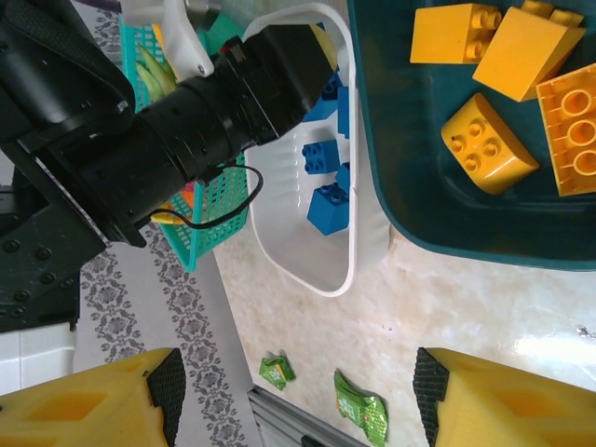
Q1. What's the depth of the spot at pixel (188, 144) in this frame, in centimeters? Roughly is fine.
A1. Somewhere near 22 cm.

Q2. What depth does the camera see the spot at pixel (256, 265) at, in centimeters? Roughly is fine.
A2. About 60 cm from the camera.

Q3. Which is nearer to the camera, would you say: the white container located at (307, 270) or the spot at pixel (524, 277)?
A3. The spot at pixel (524, 277) is closer.

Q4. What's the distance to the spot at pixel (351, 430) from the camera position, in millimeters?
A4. I'd estimate 501 mm.

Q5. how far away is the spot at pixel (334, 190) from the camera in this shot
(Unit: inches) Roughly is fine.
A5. Roughly 14 in.

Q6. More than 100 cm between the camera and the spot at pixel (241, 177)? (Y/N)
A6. N

